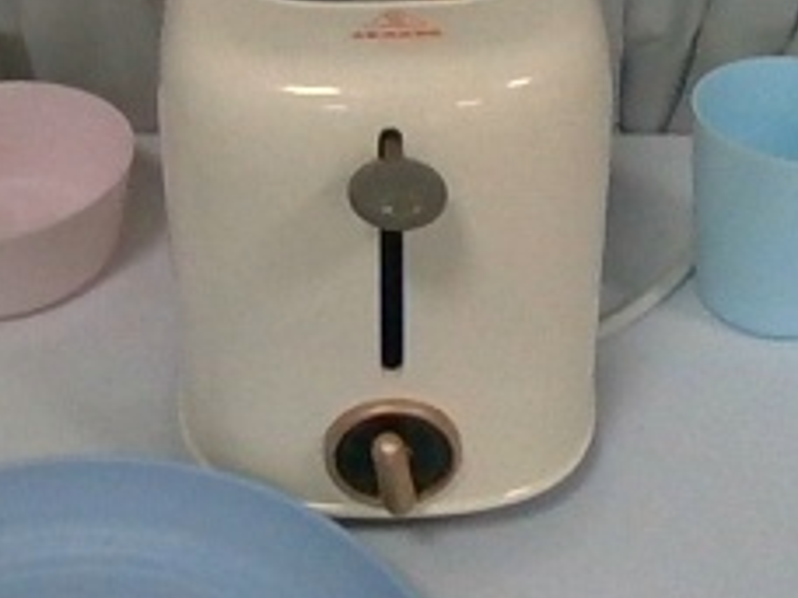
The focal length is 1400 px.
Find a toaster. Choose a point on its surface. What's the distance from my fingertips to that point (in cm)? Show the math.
Where the fingertips would meet: pixel (419, 427), depth ≈ 10.0 cm
Toaster: pixel (274, 239), depth ≈ 37.6 cm
Forward = object depth - fingertip depth = 37.6 - 10.0 = 27.6 cm
Right of the fingertips ≈ -1.7 cm
Down from the fingertips ≈ 1.1 cm
Distance = √(forward² + right² + down²) = √(27.6² + (-1.7)² + 1.1²) = 27.7 cm
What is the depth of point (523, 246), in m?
0.378
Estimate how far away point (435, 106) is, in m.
0.358
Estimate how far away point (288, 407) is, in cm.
40.3
